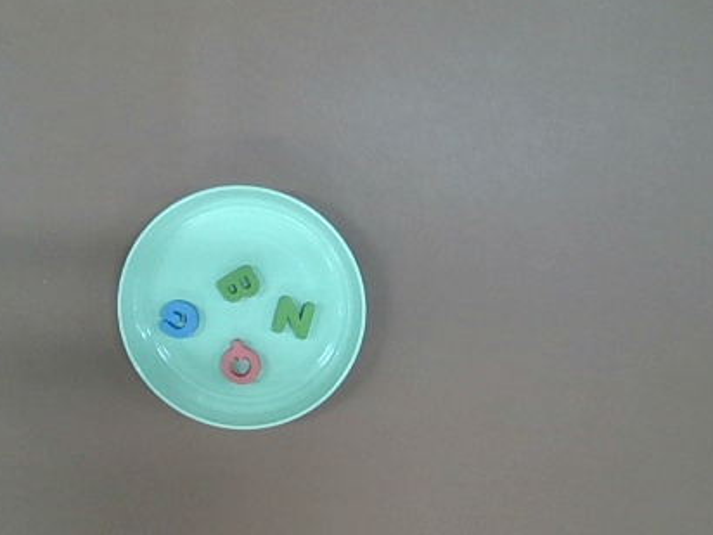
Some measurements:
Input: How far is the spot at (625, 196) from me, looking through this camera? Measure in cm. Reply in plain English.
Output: The spot at (625, 196) has a depth from the camera of 55.6 cm.
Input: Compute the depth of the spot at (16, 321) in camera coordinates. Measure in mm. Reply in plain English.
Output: The distance from the camera to the spot at (16, 321) is 550 mm.
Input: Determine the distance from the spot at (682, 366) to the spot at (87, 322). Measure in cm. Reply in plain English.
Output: The distance separating the spot at (682, 366) and the spot at (87, 322) is roughly 50.6 cm.
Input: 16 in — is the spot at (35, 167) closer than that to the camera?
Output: No
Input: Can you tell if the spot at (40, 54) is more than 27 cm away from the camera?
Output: Yes
